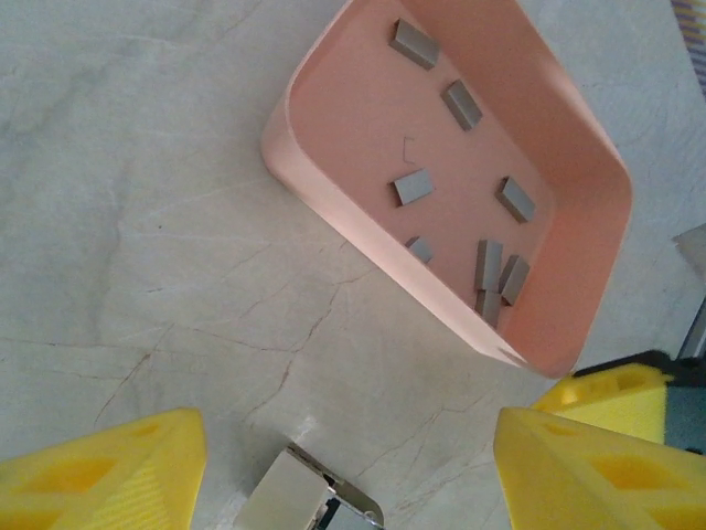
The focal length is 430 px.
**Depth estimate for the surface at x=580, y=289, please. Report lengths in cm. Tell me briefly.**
The camera is separated from the surface at x=580, y=289 by 22.6 cm.

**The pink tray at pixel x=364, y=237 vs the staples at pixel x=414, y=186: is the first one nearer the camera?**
yes

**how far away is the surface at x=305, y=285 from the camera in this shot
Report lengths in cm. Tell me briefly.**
The surface at x=305, y=285 lies at roughly 18.4 cm from the camera.

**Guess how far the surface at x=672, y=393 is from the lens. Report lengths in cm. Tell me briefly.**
The distance between the lens and the surface at x=672, y=393 is 16.3 cm.

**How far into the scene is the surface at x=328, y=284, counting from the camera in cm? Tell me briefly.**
Looking through the camera, the surface at x=328, y=284 is about 19.0 cm away.

